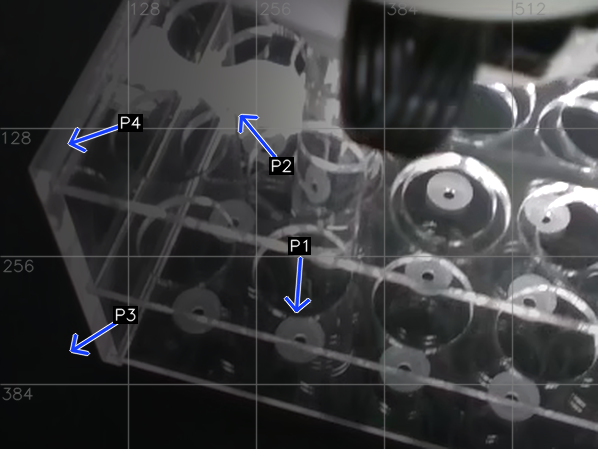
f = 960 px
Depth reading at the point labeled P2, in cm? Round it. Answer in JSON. {"value_cm": 23}
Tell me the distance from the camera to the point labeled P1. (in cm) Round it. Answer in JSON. {"value_cm": 21}
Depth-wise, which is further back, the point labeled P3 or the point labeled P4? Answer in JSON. {"value": "point labeled P3"}
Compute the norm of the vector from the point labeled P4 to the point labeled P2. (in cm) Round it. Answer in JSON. {"value_cm": 8}
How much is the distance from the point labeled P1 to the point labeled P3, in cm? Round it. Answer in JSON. {"value_cm": 5}
